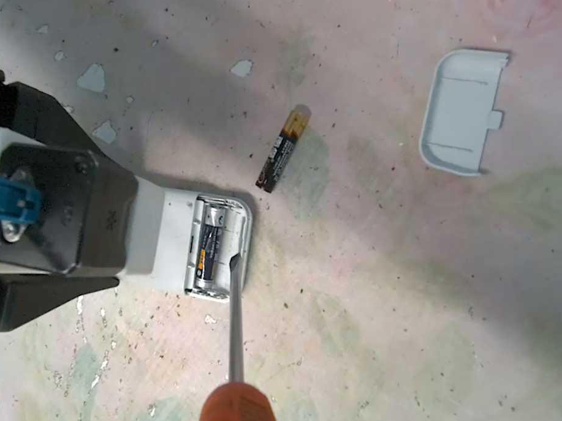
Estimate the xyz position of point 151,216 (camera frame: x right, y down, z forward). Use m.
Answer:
(-0.044, 0.002, 0.135)

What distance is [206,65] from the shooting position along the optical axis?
0.813 feet

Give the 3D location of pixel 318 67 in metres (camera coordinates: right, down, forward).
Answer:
(0.019, -0.074, 0.237)

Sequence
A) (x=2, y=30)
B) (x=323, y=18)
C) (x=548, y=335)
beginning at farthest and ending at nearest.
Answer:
(x=2, y=30) > (x=323, y=18) > (x=548, y=335)

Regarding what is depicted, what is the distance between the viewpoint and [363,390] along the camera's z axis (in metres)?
0.219

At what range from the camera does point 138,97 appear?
0.253 metres

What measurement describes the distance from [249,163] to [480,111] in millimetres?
119

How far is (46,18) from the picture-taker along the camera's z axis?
10.63 inches

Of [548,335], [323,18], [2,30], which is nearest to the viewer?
[548,335]

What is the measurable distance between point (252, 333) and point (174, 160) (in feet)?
0.347

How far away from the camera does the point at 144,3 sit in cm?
25.8

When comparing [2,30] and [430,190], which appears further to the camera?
[2,30]

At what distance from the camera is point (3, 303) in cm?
16.0

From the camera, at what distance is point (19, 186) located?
0.311 feet

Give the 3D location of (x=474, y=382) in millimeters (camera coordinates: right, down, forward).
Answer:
(91, 78, 212)

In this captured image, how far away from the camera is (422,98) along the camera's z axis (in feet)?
0.746

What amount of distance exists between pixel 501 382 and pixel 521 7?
0.562 ft

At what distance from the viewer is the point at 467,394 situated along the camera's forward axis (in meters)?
0.212

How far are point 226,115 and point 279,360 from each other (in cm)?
13.4

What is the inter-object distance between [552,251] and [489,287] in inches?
1.23

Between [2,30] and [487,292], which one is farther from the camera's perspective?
[2,30]

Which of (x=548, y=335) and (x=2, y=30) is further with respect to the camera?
(x=2, y=30)

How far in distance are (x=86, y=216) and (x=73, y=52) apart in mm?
211
